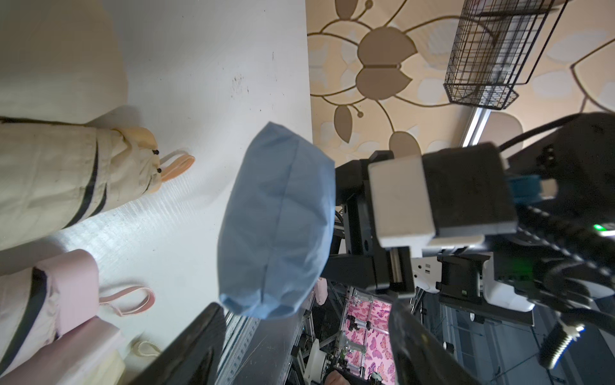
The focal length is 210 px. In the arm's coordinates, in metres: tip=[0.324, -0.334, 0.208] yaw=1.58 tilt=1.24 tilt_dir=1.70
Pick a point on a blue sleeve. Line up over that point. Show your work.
Blue sleeve: pixel (280, 220)
Where the gripper would land: (59, 237)
Gap right in the image ≈ 0.000 m
Gap up in the image ≈ 0.041 m
Image right, in the arm's axes = (cos(yaw), sin(yaw)) = (cos(1.58), sin(1.58)) = (-0.009, 1.000)
Image up, in the arm's axes = (-sin(yaw), cos(yaw)) = (-1.000, -0.009)
Move = gap right × image right + gap up × image up = 0.000 × (-0.009, 1.000) + 0.041 × (-1.000, -0.009) = (-0.041, 0.000) m
New position = tip + move = (0.324, -0.334) + (-0.041, 0.000) = (0.283, -0.334) m
Distance to move = √((-0.041)² + 0.000²) = 0.041 m
Lined up before the move (within 0.02 m)? 0.041 ≥ 0.02, so no
